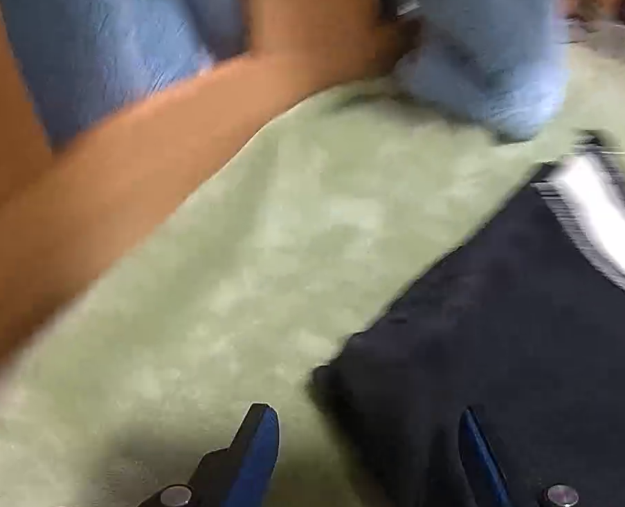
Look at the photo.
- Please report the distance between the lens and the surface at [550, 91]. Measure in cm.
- ~28 cm.
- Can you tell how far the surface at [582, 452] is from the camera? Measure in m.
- ~0.13 m.
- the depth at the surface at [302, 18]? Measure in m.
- ~0.25 m.
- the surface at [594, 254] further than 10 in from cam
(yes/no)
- No.
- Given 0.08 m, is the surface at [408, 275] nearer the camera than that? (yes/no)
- No.
